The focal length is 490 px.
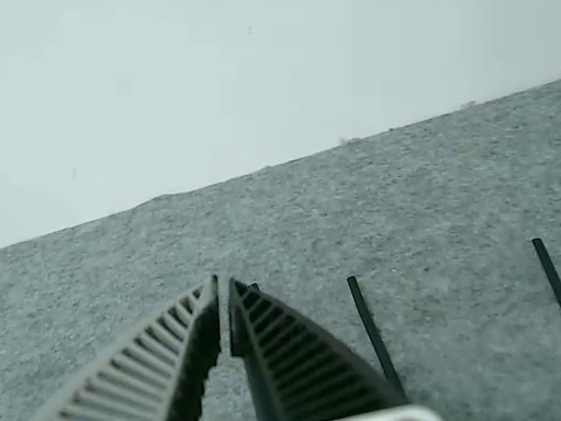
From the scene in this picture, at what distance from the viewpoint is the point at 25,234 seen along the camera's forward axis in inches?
18.85

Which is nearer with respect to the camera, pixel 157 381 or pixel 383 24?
pixel 157 381

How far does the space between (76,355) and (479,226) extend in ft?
0.916

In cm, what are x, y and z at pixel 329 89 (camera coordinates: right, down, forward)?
(4.5, -11.0, 44.9)

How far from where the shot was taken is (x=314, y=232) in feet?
1.225

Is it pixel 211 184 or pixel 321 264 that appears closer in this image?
pixel 321 264

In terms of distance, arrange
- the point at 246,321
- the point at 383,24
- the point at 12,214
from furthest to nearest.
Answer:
the point at 12,214 → the point at 383,24 → the point at 246,321

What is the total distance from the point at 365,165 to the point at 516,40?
181mm

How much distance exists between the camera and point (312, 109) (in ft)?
1.498

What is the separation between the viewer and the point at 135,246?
16.52 inches

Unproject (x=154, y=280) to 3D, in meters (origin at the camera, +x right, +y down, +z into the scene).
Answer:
(-0.095, 0.053, 0.373)

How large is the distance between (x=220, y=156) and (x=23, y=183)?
0.181 m

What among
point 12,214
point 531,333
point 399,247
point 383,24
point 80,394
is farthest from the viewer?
point 12,214

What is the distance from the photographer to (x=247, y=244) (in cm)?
38.2

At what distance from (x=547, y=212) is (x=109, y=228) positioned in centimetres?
35.8

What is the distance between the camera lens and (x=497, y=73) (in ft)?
1.524

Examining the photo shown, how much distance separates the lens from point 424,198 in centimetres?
37.4

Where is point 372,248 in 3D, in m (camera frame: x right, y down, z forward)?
(0.063, 0.026, 0.339)

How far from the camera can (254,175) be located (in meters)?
0.473

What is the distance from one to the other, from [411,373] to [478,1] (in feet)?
1.090

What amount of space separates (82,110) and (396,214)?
0.916 feet

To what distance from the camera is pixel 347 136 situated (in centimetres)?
47.6
